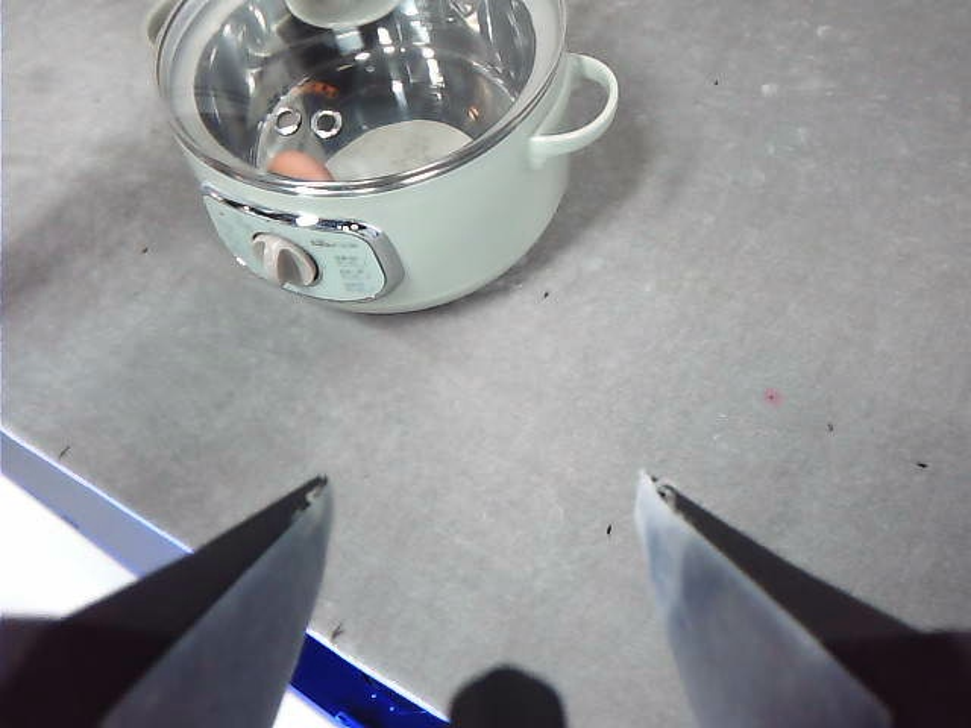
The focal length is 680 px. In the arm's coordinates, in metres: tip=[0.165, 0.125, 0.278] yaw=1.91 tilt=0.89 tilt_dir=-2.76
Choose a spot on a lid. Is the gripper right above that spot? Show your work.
Lid: at (363, 78)
Where the gripper would land: (518, 658)
Error right in the image ~ -0.105 m
Error up in the image ~ 0.370 m
Image right, in the arm's axes = (cos(yaw), sin(yaw)) = (cos(1.91), sin(1.91)) = (-0.333, 0.943)
Image up, in the arm's axes = (-sin(yaw), cos(yaw)) = (-0.943, -0.333)
Move = error right * image right + error up * image up = -0.105 * (-0.333, 0.943) + 0.370 * (-0.943, -0.333) = (-0.314, -0.222) m
Goal = tip + move = (0.165, 0.125) + (-0.314, -0.222) = (-0.149, -0.097) m
Length of the move = sqrt((-0.314)**2 + (-0.222)**2) = 0.385 m
Lined up (within 0.02 m)? 0.385 >= 0.02, so no
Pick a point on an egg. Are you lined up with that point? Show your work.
Egg: at (299, 166)
Where the gripper would land: (518, 658)
Error right in the image ~ -0.133 m
Error up in the image ~ 0.275 m
Image right, in the arm's axes = (cos(yaw), sin(yaw)) = (cos(1.91), sin(1.91)) = (-0.333, 0.943)
Image up, in the arm's axes = (-sin(yaw), cos(yaw)) = (-0.943, -0.333)
Move = error right * image right + error up * image up = -0.133 * (-0.333, 0.943) + 0.275 * (-0.943, -0.333) = (-0.215, -0.217) m
Goal = tip + move = (0.165, 0.125) + (-0.215, -0.217) = (-0.050, -0.092) m
Length of the move = sqrt((-0.215)**2 + (-0.217)**2) = 0.305 m
Lined up (within 0.02 m)? 0.305 >= 0.02, so no
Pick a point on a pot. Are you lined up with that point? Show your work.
Pot: at (439, 226)
Where the gripper would land: (518, 658)
Error right in the image ~ -0.040 m
Error up in the image ~ 0.208 m
Image right, in the arm's axes = (cos(yaw), sin(yaw)) = (cos(1.91), sin(1.91)) = (-0.333, 0.943)
Image up, in the arm's axes = (-sin(yaw), cos(yaw)) = (-0.943, -0.333)
Move = error right * image right + error up * image up = -0.040 * (-0.333, 0.943) + 0.208 * (-0.943, -0.333) = (-0.183, -0.107) m
Goal = tip + move = (0.165, 0.125) + (-0.183, -0.107) = (-0.018, 0.018) m
Length of the move = sqrt((-0.183)**2 + (-0.107)**2) = 0.212 m
Lined up (within 0.02 m)? 0.212 >= 0.02, so no
